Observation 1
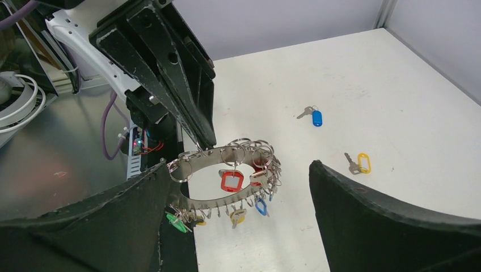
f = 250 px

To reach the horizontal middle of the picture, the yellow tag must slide left.
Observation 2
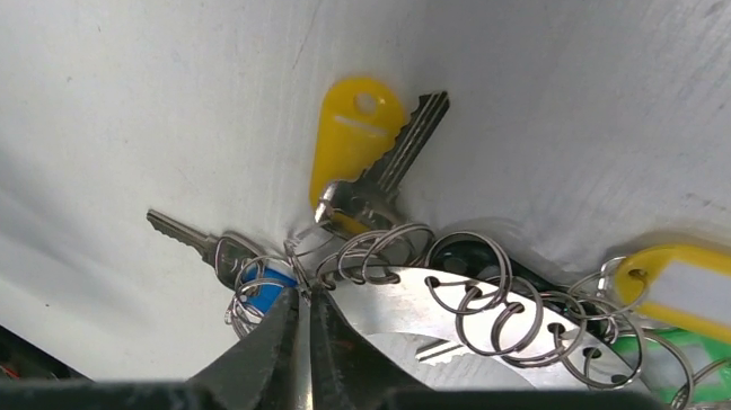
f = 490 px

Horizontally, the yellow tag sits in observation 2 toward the right.
